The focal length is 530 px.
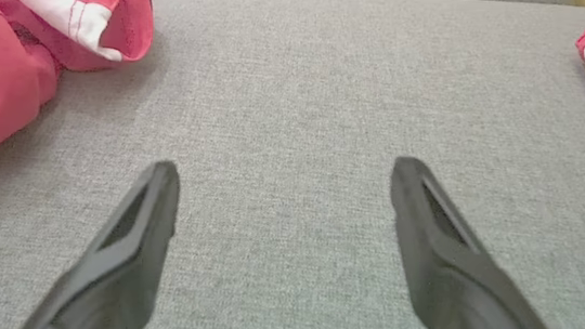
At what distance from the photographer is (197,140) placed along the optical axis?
0.24 metres

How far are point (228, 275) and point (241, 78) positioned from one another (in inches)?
4.98

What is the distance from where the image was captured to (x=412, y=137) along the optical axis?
25.1cm

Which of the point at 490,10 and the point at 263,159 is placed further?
the point at 490,10

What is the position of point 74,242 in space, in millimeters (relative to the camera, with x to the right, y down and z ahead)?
(-81, 29, 196)

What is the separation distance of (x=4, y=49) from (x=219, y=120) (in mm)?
96

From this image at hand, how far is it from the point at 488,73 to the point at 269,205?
167 mm

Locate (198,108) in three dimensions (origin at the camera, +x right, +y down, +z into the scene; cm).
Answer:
(-4.6, -2.7, 26.0)

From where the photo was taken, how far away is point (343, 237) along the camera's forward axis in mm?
204

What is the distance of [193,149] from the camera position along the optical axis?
23.6cm

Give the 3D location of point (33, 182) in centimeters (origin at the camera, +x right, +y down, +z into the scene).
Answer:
(-10.7, 0.7, 21.7)

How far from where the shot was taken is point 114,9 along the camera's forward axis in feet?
0.84

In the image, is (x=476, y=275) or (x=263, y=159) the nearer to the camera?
(x=476, y=275)

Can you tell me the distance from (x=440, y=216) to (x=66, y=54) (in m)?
0.23

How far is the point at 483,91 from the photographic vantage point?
0.29m

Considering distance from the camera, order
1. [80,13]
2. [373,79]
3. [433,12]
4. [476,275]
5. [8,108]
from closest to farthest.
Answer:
[476,275], [8,108], [80,13], [373,79], [433,12]

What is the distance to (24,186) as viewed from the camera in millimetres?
215

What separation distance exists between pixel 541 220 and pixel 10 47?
0.22 metres

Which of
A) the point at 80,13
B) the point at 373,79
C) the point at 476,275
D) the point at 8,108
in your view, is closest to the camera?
the point at 476,275

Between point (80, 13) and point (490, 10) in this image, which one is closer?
point (80, 13)

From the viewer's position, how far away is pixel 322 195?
21.9 centimetres

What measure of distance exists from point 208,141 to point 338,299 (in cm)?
9.6

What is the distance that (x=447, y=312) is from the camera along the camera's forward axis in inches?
3.23
